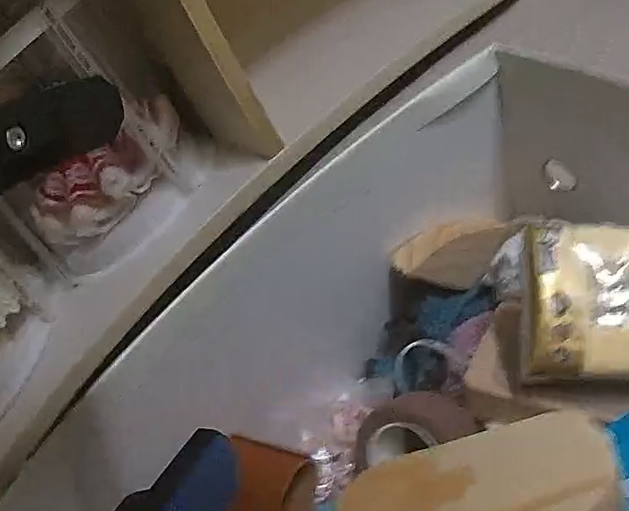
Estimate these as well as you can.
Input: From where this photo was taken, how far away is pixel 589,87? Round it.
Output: Maybe 19 centimetres.
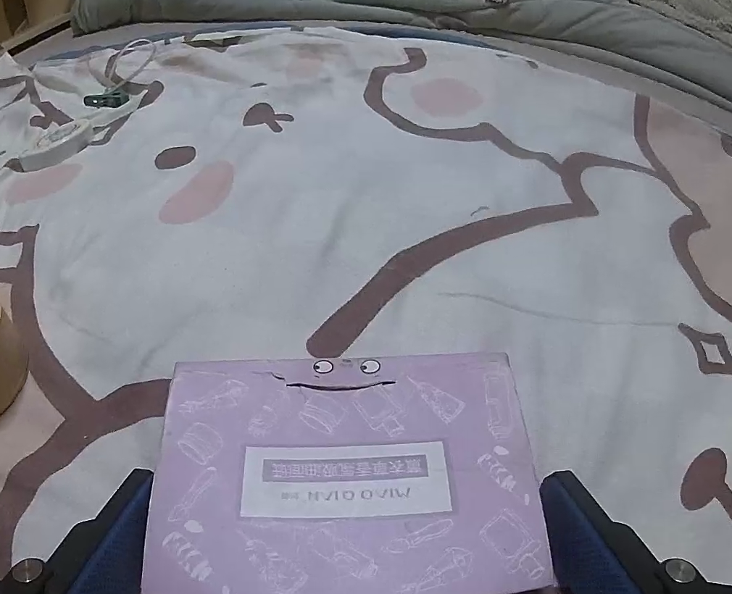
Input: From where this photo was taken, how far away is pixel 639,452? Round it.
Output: Maybe 10 centimetres.
